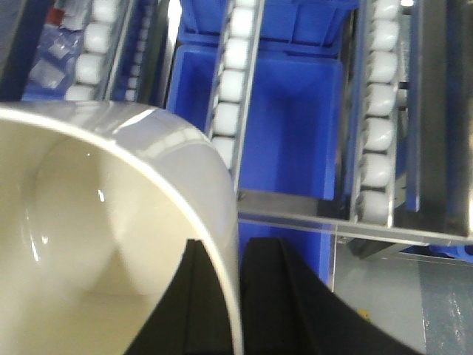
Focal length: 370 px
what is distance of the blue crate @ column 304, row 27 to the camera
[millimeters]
about 721 mm
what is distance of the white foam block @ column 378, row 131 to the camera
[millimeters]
about 347 mm
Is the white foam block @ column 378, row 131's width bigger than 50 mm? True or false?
false
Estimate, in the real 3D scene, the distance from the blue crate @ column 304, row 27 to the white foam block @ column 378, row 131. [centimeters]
about 44.3 cm
